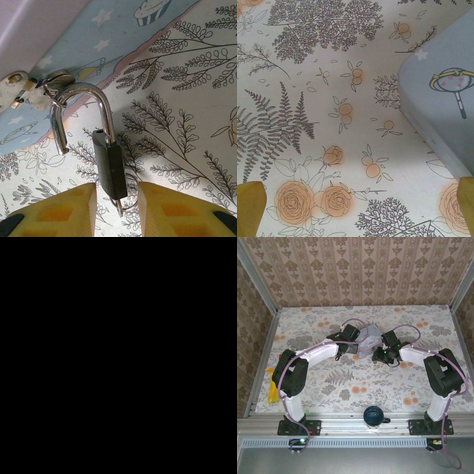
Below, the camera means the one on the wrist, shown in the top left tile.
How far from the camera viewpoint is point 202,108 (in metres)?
0.094

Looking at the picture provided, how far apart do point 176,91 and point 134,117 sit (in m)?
0.027

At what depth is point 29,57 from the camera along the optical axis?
0.177ft

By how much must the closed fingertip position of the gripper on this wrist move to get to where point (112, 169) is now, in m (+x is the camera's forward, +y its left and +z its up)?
(-0.001, 0.002, 0.011)

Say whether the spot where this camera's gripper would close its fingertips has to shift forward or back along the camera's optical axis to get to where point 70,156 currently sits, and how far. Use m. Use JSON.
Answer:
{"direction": "forward", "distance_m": 0.046}

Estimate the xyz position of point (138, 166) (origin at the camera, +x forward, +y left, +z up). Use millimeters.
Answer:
(115, -12, -29)

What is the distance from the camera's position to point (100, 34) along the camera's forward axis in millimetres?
65

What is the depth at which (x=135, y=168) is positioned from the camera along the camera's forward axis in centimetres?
11.7

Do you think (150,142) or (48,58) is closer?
(48,58)

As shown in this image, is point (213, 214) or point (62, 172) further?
point (62, 172)

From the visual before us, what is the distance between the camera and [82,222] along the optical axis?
0.058m

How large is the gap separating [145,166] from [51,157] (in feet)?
0.250

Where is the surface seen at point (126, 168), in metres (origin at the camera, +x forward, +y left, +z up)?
(0.120, -0.005, -0.031)

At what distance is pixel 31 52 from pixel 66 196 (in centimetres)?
5.4

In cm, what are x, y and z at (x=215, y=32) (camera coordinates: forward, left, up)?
(8.6, -4.3, 3.8)

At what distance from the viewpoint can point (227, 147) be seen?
0.091 m

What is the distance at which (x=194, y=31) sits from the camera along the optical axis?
0.089 m

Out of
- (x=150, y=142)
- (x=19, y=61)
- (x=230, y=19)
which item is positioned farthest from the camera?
(x=150, y=142)

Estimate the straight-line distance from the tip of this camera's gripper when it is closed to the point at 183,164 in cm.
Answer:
3.8

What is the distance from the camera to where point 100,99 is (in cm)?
8.4

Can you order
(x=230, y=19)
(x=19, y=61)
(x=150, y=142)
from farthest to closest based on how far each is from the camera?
(x=150, y=142)
(x=230, y=19)
(x=19, y=61)

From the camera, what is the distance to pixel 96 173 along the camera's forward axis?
0.131 meters

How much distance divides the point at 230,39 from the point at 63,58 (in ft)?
0.234

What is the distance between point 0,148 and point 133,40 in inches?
3.72

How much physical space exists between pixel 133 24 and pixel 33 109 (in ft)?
0.185

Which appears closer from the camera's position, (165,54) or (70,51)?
(70,51)

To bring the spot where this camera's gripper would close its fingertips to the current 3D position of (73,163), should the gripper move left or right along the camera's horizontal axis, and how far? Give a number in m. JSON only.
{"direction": "left", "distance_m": 0.032}
